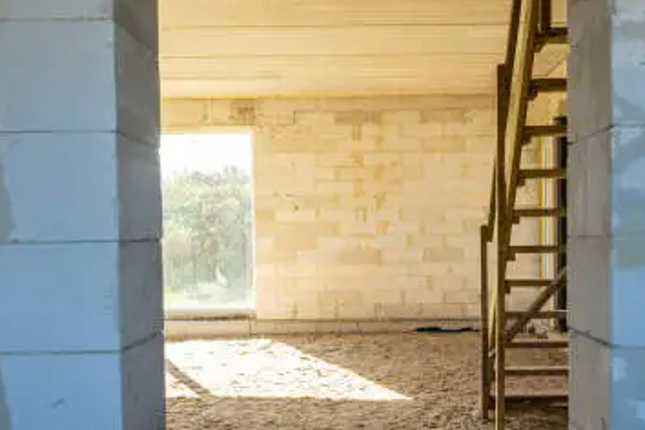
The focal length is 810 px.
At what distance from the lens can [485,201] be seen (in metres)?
9.93

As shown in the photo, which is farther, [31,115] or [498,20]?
[498,20]

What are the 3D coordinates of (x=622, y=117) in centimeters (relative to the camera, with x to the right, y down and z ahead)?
(64, -21, 171)

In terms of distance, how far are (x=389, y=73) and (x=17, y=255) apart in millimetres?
7185

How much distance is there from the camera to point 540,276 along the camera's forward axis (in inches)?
380

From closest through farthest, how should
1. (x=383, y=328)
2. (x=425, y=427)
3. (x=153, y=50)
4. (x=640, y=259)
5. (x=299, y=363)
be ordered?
(x=640, y=259) < (x=153, y=50) < (x=425, y=427) < (x=299, y=363) < (x=383, y=328)

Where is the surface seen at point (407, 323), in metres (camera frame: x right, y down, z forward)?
(1.06, 1.35, 10.04)

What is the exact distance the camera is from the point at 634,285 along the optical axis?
1.70m

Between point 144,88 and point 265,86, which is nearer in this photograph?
point 144,88

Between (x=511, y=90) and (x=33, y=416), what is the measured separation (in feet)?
13.4

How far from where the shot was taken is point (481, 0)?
553cm

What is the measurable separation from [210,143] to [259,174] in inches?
35.9

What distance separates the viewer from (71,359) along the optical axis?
5.77 ft

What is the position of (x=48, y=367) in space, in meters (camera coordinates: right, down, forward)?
(-0.59, 0.33, 1.76)

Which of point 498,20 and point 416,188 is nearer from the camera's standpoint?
point 498,20

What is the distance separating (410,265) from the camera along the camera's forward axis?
10086 millimetres

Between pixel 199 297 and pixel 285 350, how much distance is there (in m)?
2.19

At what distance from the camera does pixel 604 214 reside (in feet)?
5.76

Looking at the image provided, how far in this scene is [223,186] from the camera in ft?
35.0

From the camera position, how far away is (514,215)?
494cm

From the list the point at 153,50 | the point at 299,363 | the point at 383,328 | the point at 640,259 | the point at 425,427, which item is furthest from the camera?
the point at 383,328

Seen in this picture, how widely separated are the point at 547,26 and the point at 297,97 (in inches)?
242

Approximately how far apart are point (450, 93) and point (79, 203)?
8.59 m
